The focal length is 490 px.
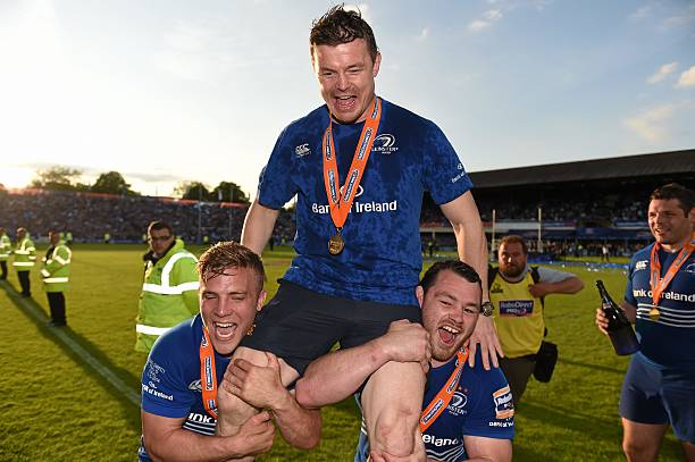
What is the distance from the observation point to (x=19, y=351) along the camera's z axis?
9.70 m

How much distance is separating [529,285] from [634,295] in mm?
1620

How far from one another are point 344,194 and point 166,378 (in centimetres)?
173

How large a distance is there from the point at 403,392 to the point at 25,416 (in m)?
6.09

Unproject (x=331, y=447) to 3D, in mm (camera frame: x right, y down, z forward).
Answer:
(-192, 2524, 5746)

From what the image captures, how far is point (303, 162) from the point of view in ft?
10.7

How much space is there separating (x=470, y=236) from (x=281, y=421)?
164cm

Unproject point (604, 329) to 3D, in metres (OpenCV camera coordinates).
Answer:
(2.63, 1.01, 5.05)

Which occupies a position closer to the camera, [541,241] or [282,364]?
[282,364]

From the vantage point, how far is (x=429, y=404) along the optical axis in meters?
3.47

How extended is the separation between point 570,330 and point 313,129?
37.0 feet

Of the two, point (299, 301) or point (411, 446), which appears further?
point (299, 301)

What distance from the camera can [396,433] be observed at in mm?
2508

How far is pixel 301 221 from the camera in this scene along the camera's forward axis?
3.36m

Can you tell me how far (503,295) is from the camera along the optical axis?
6.76m

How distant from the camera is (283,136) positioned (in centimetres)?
343

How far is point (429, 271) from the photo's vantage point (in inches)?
138

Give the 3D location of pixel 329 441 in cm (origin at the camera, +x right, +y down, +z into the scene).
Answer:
(-21, 254, 596)

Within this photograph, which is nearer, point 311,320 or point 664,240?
point 311,320

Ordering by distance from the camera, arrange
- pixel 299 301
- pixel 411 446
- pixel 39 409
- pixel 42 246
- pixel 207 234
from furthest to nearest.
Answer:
pixel 207 234 > pixel 42 246 > pixel 39 409 > pixel 299 301 > pixel 411 446

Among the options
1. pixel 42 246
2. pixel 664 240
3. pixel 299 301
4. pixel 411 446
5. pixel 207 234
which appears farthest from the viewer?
pixel 207 234

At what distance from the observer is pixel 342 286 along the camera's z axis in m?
3.02

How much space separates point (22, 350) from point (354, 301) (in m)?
9.59
